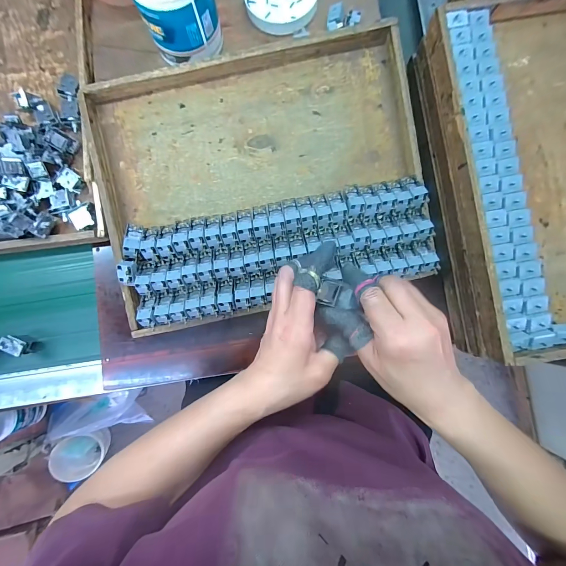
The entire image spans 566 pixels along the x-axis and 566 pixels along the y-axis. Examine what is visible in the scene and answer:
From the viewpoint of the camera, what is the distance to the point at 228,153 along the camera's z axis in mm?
464

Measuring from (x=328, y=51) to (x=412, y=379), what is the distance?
19.39 inches

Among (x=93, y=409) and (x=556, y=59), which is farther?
(x=93, y=409)

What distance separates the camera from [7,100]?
1.625ft

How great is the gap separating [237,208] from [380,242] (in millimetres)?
235

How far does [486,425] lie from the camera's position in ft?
0.821

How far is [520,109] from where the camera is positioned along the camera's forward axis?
0.416 m

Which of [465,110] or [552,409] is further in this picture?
[552,409]

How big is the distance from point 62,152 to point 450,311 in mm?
688

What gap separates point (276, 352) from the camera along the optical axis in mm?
263

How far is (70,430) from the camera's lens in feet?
2.408

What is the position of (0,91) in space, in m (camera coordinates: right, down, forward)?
(-0.485, -0.329, 0.491)

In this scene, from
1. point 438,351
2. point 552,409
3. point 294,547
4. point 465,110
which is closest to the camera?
point 294,547

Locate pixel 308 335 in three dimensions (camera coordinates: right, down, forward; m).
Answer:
(0.023, 0.047, 0.258)

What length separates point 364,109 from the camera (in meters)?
0.459

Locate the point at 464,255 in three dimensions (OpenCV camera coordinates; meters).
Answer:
(0.266, -0.040, 0.419)

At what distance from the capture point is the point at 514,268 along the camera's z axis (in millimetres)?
380

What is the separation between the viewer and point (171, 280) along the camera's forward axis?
42.7 centimetres

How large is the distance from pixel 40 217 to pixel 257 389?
0.458m

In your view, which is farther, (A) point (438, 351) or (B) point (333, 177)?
(B) point (333, 177)

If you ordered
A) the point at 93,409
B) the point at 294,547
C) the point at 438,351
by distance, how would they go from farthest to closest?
the point at 93,409 > the point at 438,351 > the point at 294,547

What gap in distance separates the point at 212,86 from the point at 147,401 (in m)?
1.103

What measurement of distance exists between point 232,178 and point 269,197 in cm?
6.6
